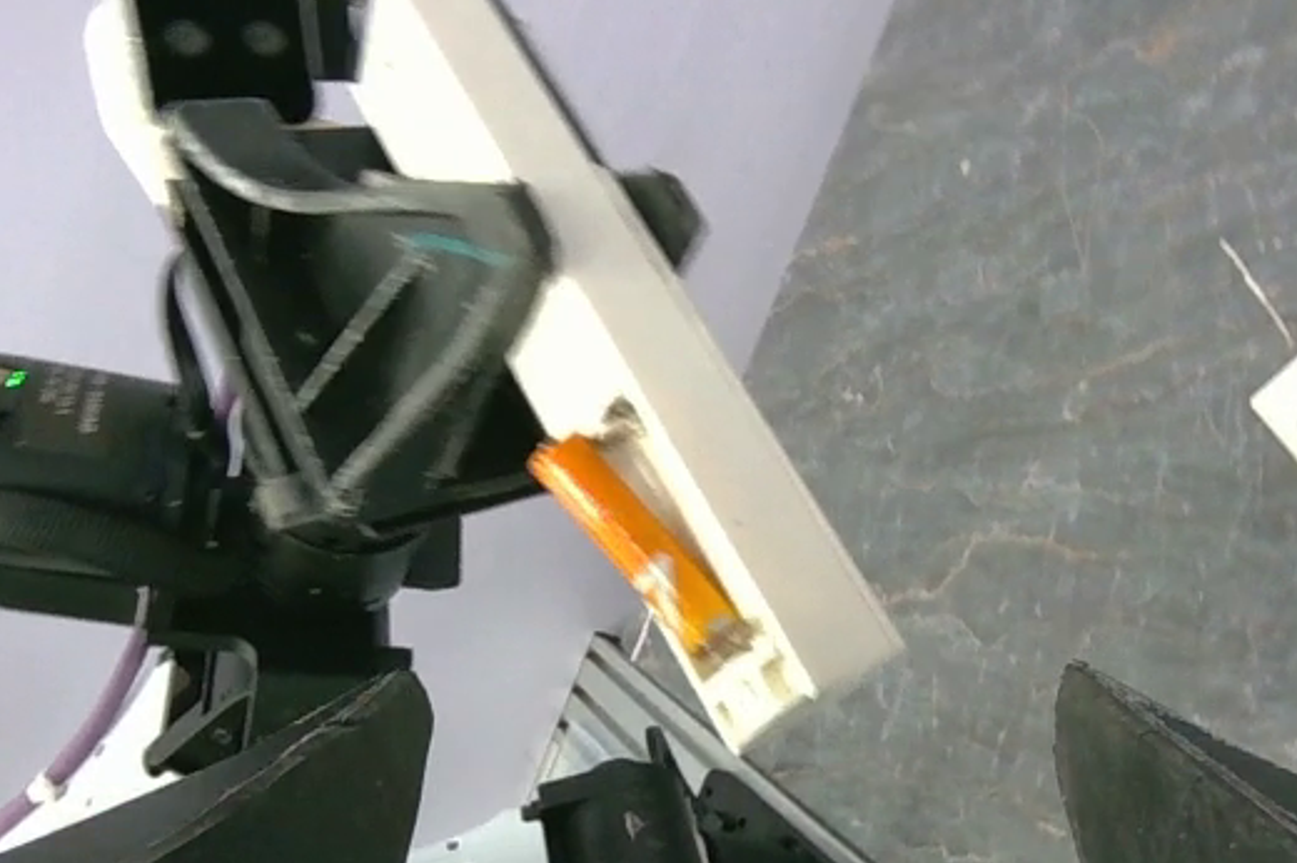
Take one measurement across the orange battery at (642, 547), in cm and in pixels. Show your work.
True size ~ 4.3 cm
Opposite edges: (554, 444), (722, 641)
Size in the image = sqrt((722 - 554)**2 + (641 - 444)**2) = 259 px
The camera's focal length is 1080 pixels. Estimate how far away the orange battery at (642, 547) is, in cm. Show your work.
Depth = focal length * true size / size in the image = 1080 * 4.3 / 259 = 17.9 cm
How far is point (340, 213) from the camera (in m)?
0.213
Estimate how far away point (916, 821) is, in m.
0.529
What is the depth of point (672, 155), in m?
0.752
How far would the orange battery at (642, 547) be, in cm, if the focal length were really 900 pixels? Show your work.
Depth = focal length * true size / size in the image = 900 * 4.3 / 259 = 14.9 cm
